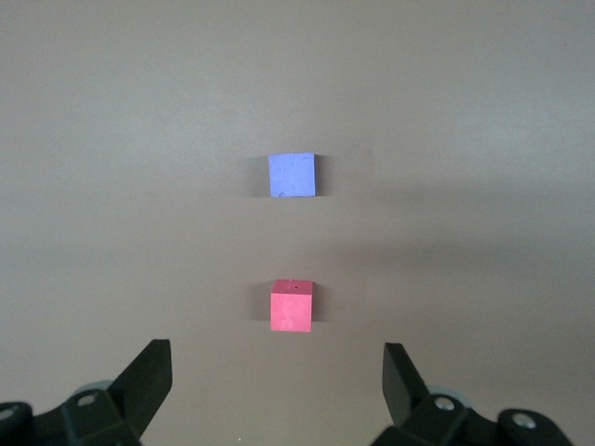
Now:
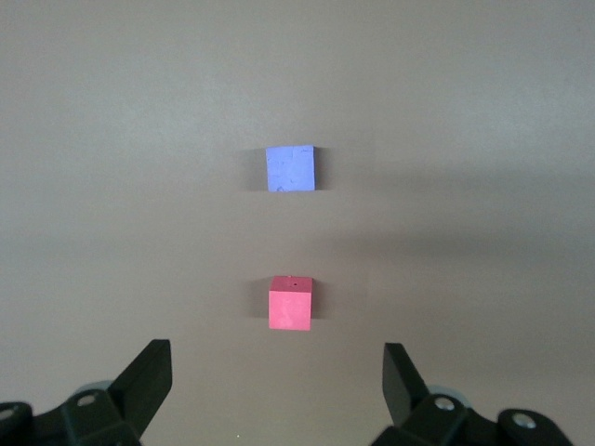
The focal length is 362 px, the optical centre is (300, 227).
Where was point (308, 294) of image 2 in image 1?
[308, 296]
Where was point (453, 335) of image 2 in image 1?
[450, 338]
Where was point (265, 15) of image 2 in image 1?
[268, 30]
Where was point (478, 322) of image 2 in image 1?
[474, 325]
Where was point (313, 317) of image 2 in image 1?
[314, 319]
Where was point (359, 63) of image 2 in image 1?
[357, 75]
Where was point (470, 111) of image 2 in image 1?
[464, 120]
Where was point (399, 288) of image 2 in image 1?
[397, 291]
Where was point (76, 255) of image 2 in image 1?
[83, 258]
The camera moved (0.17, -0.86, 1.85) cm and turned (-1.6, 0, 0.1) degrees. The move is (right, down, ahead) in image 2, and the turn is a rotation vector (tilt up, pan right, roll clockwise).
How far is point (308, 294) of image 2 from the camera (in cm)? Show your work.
In image 1: (308, 296)
Lens distortion: small
With the camera's turn undone = (308, 296) rotated by (1.6, 0, -0.1) degrees = (308, 286)
Disparity in y = 286 - 294 = -8 px, too small to triangulate
Estimated depth ≈ 51.2 cm
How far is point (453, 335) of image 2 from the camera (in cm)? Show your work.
In image 1: (450, 338)
Lens distortion: small
With the camera's turn undone = (450, 338) rotated by (1.6, 0, -0.1) degrees = (449, 327)
Disparity in y = 327 - 335 = -8 px, too small to triangulate
Estimated depth ≈ 57.6 cm
